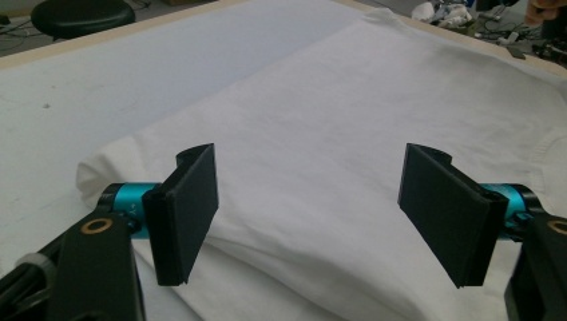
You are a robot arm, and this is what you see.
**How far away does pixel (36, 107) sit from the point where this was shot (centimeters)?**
26.4 centimeters

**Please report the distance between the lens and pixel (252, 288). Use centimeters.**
16.9 centimeters

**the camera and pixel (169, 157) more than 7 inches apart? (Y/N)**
Y

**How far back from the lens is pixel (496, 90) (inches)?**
14.4 inches

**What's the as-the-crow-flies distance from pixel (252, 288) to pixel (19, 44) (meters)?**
2.180 meters

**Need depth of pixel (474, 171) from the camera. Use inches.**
10.1 inches

